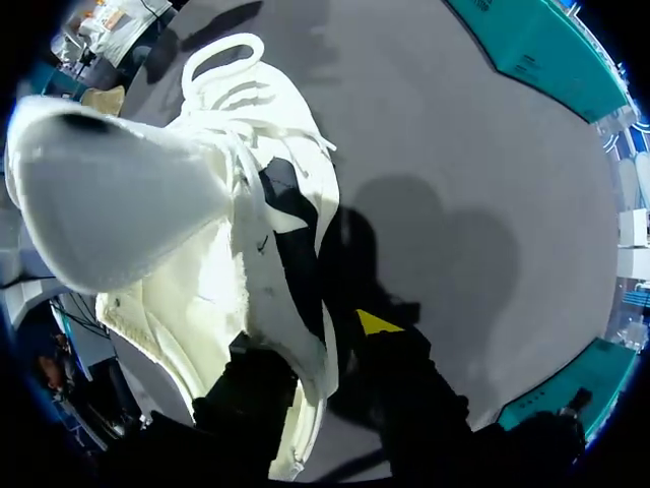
The spot at <379, 232> has a depth from the camera of 15.5 cm.
The spot at <481, 84> and the spot at <506, 166> are 10.0 cm apart.
Relative to the camera, the spot at <355, 89> sits at a depth of 16.1 cm.
The image puts the spot at <388, 171> at a depth of 15.6 cm.
As the crow flies, the spot at <444, 196> to the spot at <484, 197> is 4.2 cm.
